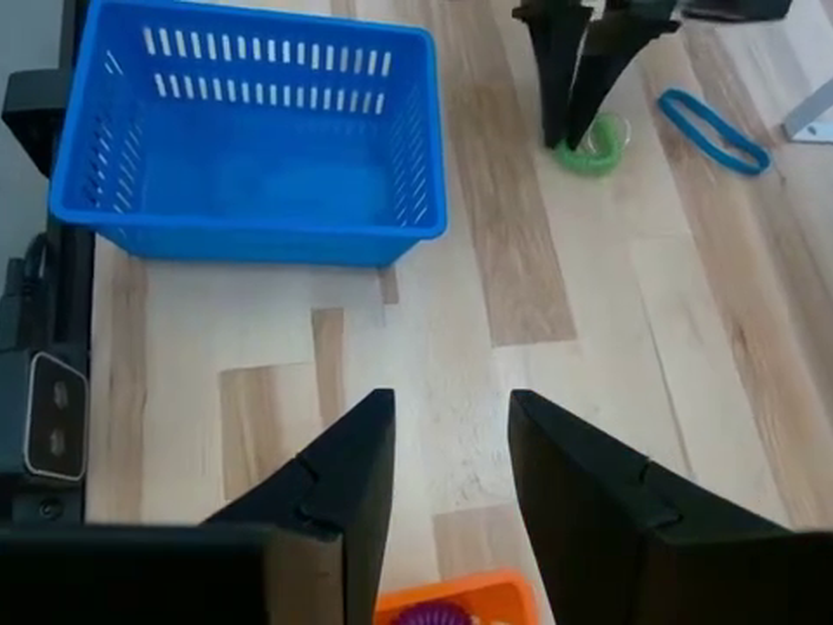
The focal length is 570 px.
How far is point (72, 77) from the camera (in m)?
0.281
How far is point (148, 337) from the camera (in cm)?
25.6
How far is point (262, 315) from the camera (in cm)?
26.8
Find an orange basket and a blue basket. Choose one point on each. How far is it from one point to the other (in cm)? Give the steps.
Orange basket: at (493, 596), depth ≈ 20.0 cm
Blue basket: at (250, 146), depth ≈ 29.9 cm
Difference in the image plane ≈ 22.0 cm
Depth difference = 29.9 - 20.0 = 9.9 cm
Distance = √(difference in the image plane² + depth difference²) = √(22.0² + 9.9²) = 24.1 cm
